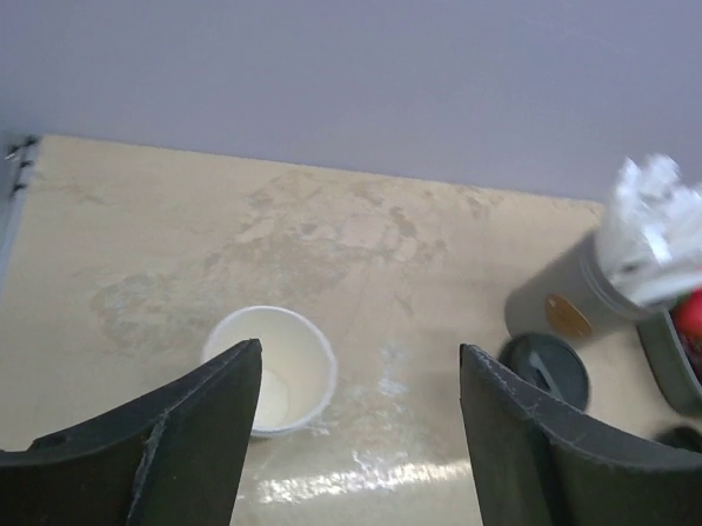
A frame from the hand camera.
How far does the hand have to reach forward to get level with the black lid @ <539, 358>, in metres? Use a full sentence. Only counting the approach direction, the black lid @ <539, 358> is forward of the fingertip plane by 0.133 metres.
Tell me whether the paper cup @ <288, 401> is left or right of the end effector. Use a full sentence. Horizontally, the paper cup @ <288, 401> is offset from the gripper to the left.
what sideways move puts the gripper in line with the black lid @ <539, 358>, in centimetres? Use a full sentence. The arm's lateral step to align the jaws with the black lid @ <539, 358> is 14.6 centimetres to the right.
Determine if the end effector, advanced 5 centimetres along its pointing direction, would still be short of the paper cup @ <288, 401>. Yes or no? Yes.
